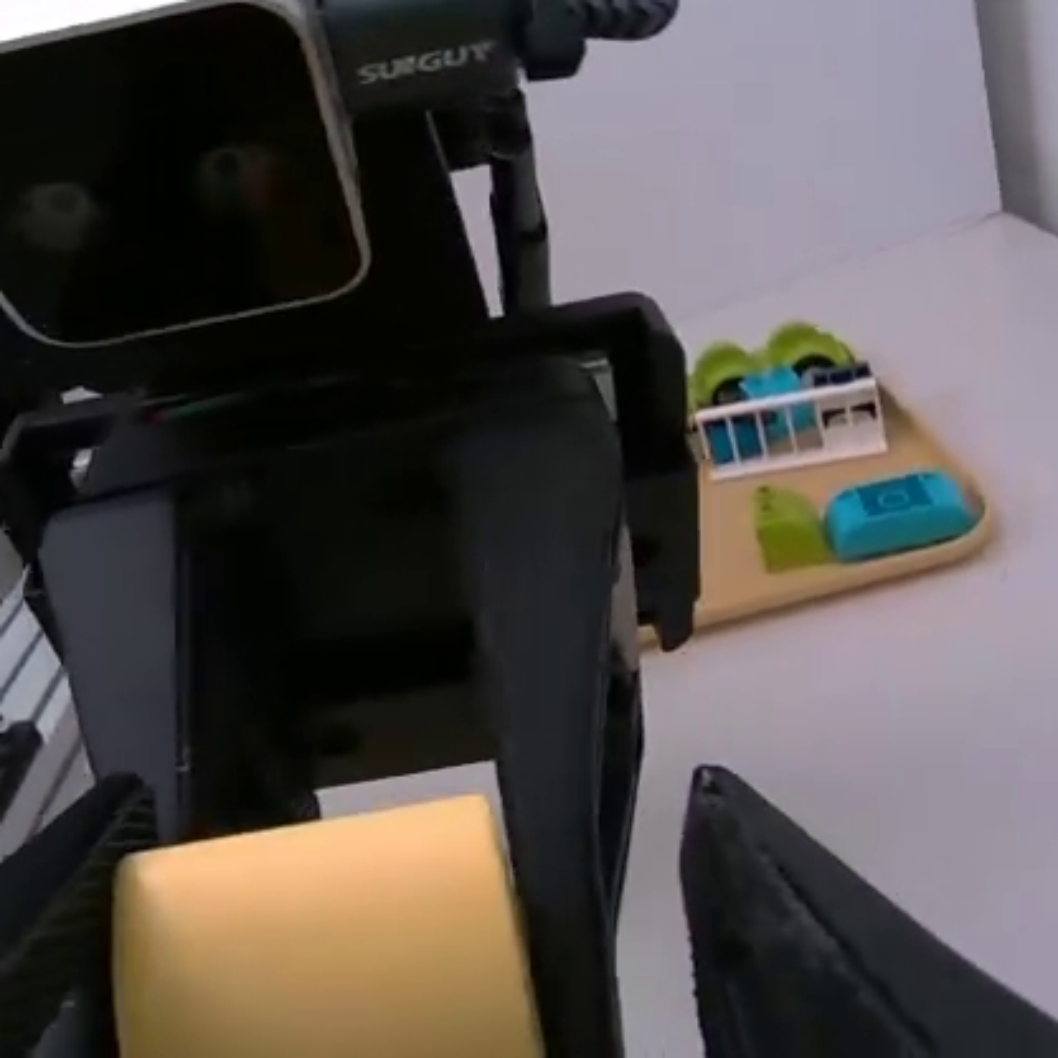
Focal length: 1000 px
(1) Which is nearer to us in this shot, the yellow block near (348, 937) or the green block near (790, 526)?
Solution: the yellow block
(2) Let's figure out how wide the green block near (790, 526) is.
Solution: 33 mm
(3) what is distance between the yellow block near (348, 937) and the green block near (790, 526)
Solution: 447 mm
